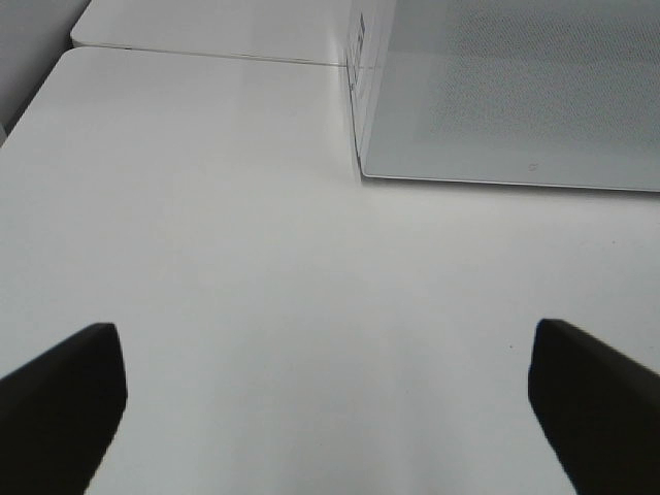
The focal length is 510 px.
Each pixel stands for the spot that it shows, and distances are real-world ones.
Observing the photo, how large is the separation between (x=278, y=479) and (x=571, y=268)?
30.9 centimetres

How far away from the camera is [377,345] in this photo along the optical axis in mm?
391

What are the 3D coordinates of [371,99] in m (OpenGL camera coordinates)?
(0.039, 0.111, -0.451)

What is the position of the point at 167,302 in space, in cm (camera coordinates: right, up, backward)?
(-12.7, -6.1, -40.4)

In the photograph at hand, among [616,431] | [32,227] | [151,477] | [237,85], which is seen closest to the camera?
[616,431]

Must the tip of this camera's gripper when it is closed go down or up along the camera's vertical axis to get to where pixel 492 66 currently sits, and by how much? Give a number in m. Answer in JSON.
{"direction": "up", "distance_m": 0.162}

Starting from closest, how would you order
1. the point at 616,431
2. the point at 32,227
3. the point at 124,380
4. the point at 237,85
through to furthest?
the point at 616,431 < the point at 124,380 < the point at 32,227 < the point at 237,85

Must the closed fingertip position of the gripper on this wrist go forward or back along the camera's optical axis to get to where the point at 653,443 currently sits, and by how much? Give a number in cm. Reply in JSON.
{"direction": "back", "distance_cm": 4.0}

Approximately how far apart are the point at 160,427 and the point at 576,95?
1.373 feet

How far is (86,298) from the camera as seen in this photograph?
40.1 centimetres

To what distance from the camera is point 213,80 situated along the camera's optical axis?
2.063ft

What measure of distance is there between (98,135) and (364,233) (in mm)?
303

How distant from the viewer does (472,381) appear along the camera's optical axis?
378mm

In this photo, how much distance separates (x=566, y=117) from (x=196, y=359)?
37.3cm

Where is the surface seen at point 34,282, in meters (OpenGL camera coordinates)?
(-0.233, -0.045, -0.408)

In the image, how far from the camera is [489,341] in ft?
1.317

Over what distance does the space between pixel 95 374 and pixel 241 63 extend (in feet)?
1.996

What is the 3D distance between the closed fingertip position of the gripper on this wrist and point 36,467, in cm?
6.1

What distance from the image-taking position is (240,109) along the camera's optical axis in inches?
23.31

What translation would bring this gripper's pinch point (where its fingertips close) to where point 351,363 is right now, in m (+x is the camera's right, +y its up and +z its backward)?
(0.017, -0.071, -0.258)

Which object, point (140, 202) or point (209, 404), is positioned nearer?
point (209, 404)

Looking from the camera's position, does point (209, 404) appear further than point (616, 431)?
Yes

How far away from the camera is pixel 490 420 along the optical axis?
1.176ft

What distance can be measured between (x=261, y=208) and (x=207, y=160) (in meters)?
0.091

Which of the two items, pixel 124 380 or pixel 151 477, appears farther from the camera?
pixel 151 477

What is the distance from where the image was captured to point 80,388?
0.330 feet

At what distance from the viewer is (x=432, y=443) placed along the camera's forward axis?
1.126ft
